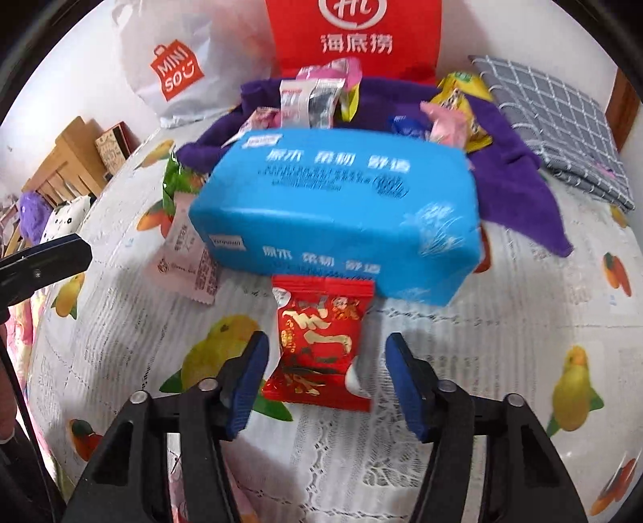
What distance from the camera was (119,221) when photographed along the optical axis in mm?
216

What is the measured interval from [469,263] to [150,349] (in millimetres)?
201

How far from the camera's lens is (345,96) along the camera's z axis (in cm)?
18.4

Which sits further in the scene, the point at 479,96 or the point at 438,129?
the point at 479,96

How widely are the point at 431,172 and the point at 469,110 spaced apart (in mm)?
178

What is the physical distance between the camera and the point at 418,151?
0.121 meters

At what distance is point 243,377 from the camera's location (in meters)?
0.081

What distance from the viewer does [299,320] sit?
118 millimetres

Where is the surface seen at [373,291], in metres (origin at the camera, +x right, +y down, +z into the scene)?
(0.025, 0.009, 0.131)

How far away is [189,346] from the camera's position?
0.454 ft

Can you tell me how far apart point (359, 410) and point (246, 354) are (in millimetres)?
63

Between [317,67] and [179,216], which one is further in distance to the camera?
[317,67]

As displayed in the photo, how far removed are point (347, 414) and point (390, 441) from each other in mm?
28

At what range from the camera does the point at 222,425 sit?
2.39 inches

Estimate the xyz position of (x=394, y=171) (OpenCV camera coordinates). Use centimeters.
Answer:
(3.3, -5.0, 11.2)

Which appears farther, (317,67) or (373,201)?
(317,67)

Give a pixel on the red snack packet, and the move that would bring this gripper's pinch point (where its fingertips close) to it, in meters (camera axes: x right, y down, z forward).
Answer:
(322, 342), offset (-0.003, -0.005, -0.016)

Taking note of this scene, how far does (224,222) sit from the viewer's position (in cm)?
12.0
